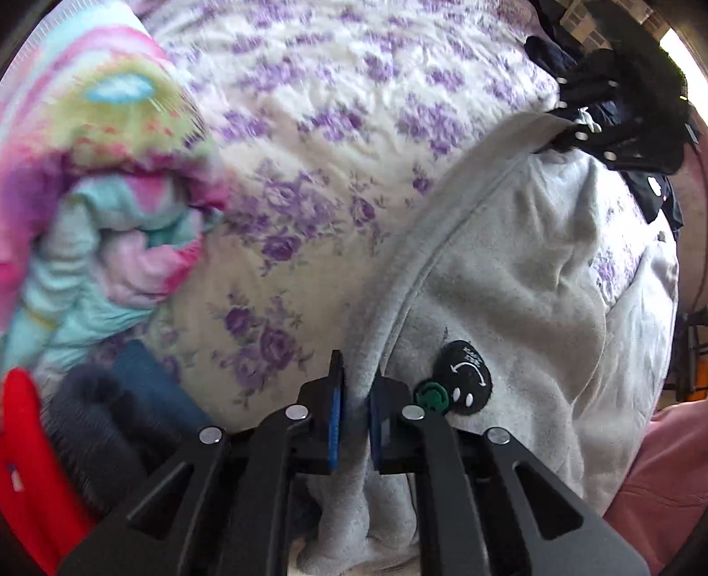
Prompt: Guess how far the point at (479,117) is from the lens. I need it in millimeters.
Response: approx. 243 mm

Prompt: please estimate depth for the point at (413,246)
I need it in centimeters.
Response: approx. 12.9 cm

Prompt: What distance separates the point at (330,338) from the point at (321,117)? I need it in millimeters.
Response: approx. 182 mm

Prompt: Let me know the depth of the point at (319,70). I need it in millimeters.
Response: approx. 219 mm

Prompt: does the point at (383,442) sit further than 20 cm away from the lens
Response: nope

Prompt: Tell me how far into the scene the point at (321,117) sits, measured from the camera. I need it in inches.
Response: approx. 8.1 in

